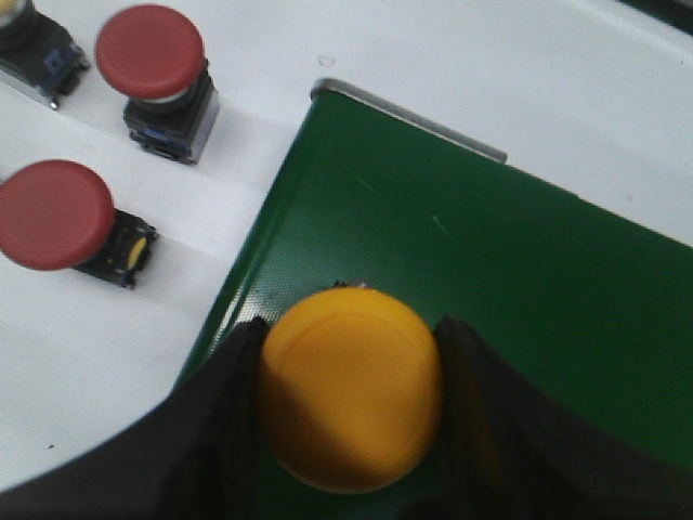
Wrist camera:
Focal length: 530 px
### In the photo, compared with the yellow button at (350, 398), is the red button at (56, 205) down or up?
Up

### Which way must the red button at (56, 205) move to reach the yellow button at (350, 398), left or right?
Right

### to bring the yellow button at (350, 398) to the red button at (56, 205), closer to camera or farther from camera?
Farther

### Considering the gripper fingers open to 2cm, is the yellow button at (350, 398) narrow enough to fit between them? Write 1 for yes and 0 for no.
0

